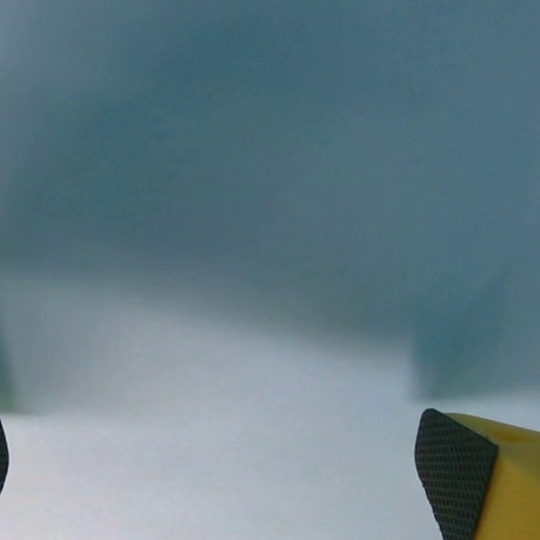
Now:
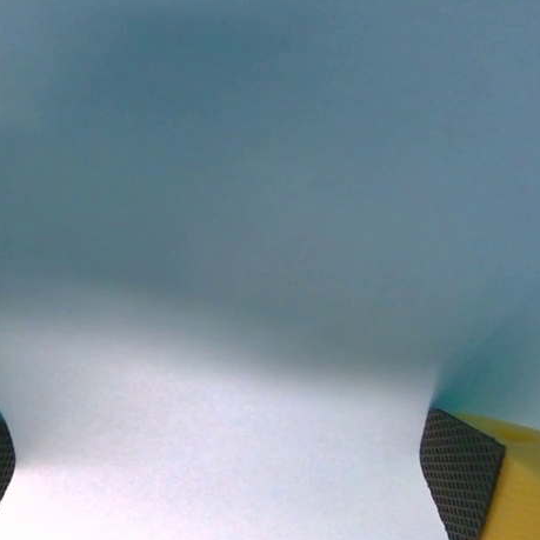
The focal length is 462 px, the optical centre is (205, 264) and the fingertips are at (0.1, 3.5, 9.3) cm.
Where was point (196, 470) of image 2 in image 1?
[187, 440]
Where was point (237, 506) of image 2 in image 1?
[225, 476]
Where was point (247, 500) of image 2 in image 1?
[235, 470]
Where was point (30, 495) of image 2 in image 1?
[36, 463]
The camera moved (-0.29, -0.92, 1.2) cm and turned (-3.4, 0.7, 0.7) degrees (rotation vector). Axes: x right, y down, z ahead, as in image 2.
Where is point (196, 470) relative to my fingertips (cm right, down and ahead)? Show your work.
In image 1: (187, 440)
Lens distortion: small
Without the rotation = (187, 440) rotated by (3.4, -0.7, -0.7) degrees = (184, 410)
Shift in y = 410 − 470 = -60 px
Pixels from centre = 410 − 264 = 146 px
Depth = (focal length × move down − pixels from centre × move ahead) / shift = (462 × (-0.92) − 146 × 1.2) / (-60) = (-425.04 − 175.2) / (-60) = -600.24 / (-60) = 10.0 cm
Right of the camera = (x − centre x) × depth / focal length = (196 − 205) × 10.0 / 462 = -0.2 cm
Down from the camera = (y − centre y) × depth / focal length = (470 − 264) × 10.0 / 462 = 4.5 cm
From the fingertips = (right, down, depth) − fingertips = (-0.2, 4.5, 10.0) − (0.1, 3.5, 9.3) = (-0.3, 1.0, 0.7) cm
Between the fingers? maybe
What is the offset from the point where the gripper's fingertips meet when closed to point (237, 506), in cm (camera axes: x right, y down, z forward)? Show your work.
In image 1: (225, 476)
Lens distortion: small
Without the rotation = (225, 476) rotated by (3.4, -0.7, -0.7) degrees = (221, 443)
Shift in y = 443 − 506 = -63 px
Pixels from centre = 443 − 264 = 179 px
Depth = (focal length × move down − pixels from centre × move ahead) / shift = (462 × (-0.92) − 179 × 1.2) / (-63) = (-425.04 − 214.8) / (-63) = -639.84 / (-63) = 10.2 cm
Right of the camera = (x − centre x) × depth / focal length = (237 − 205) × 10.2 / 462 = 0.7 cm
Down from the camera = (y − centre y) × depth / focal length = (506 − 264) × 10.2 / 462 = 5.3 cm
From the fingertips = (right, down, depth) − fingertips = (0.7, 5.3, 10.2) − (0.1, 3.5, 9.3) = (0.6, 1.8, 0.9) cm
Between the fingers? no
